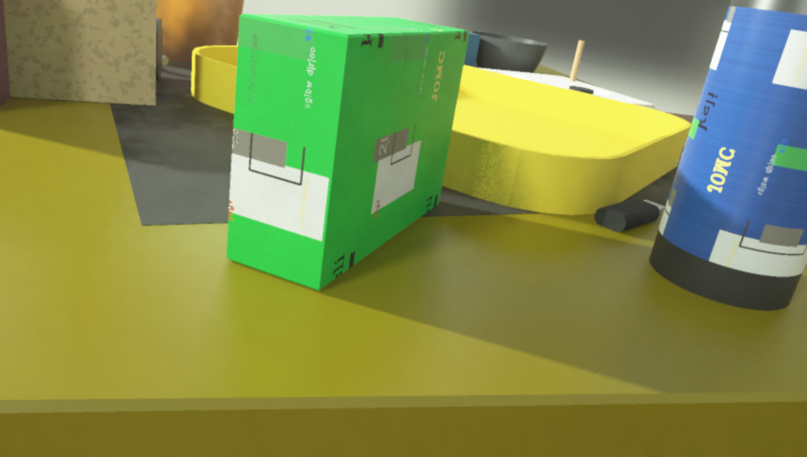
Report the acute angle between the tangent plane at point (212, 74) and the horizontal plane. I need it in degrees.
~90°.
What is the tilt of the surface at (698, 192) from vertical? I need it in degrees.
~0°.
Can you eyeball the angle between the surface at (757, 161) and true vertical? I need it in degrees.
~0°.
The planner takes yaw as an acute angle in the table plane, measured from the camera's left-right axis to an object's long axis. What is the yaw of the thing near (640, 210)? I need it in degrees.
~44°.
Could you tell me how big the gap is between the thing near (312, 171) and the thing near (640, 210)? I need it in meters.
~0.079 metres.
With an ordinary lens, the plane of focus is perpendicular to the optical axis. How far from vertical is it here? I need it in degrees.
~21°.
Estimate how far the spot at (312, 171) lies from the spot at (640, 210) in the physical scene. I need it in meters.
~0.192 metres.
